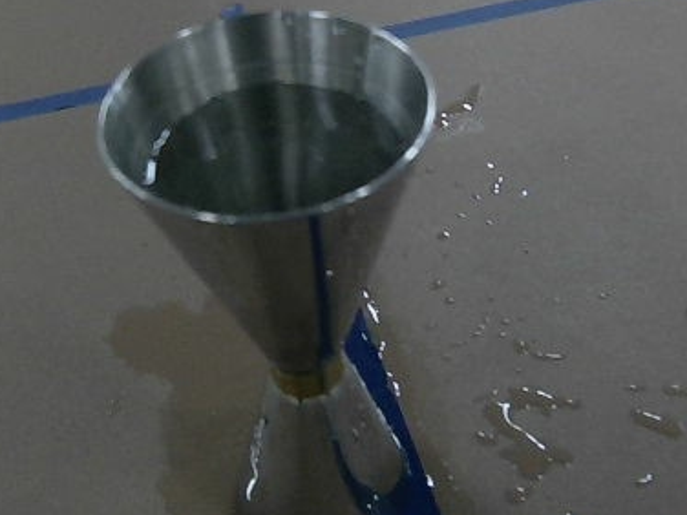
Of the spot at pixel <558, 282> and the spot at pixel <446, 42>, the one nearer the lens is the spot at pixel <558, 282>.
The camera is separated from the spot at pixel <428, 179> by 10.8 in.
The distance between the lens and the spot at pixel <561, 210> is 10.3 in.
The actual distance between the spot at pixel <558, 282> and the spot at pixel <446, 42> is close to 4.9 in.
